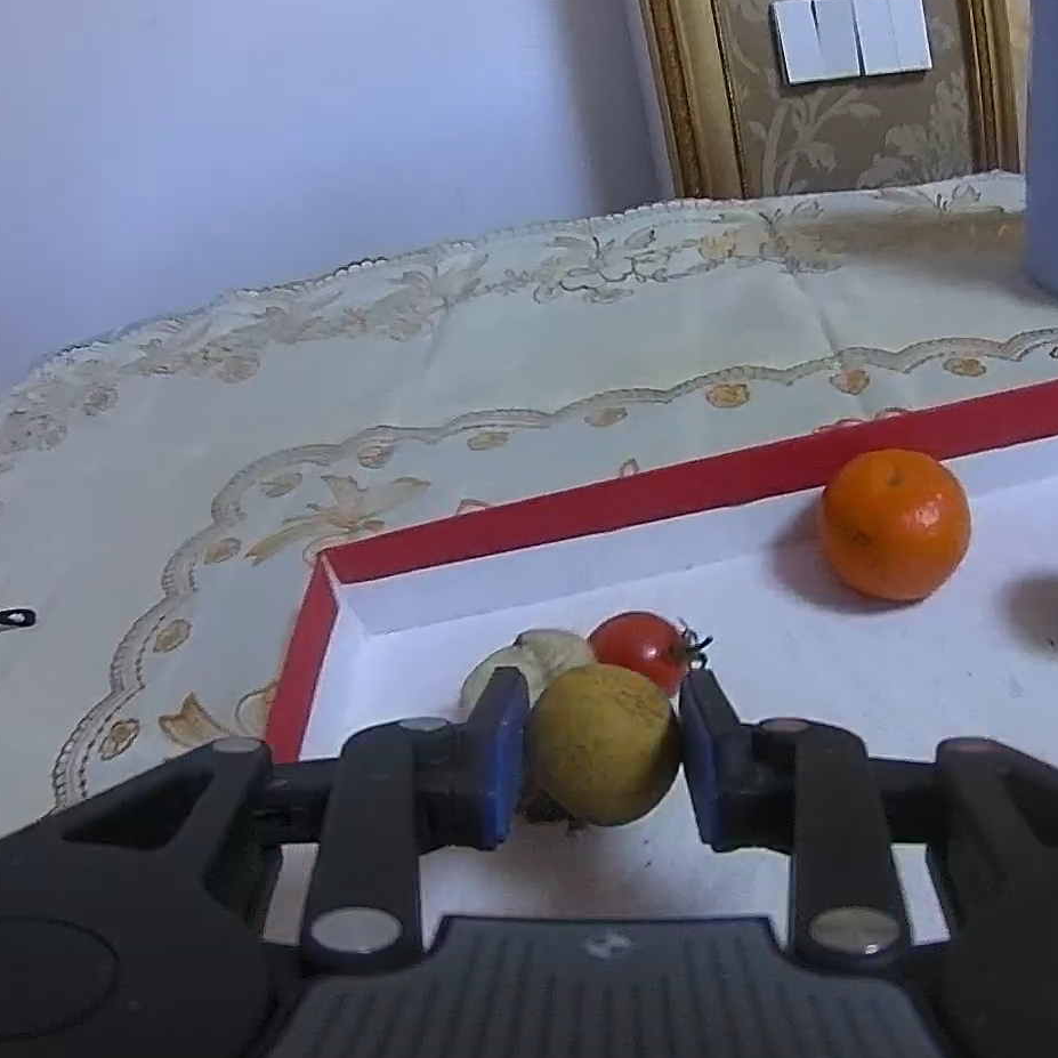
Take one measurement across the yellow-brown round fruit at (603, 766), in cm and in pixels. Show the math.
Physical span: about 2.8 cm
Edge pixels: (603, 664), (603, 824)
Span in the image = 824 - 664 = 160 px
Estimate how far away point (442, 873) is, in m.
0.18
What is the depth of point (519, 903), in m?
0.18
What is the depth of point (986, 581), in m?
0.23
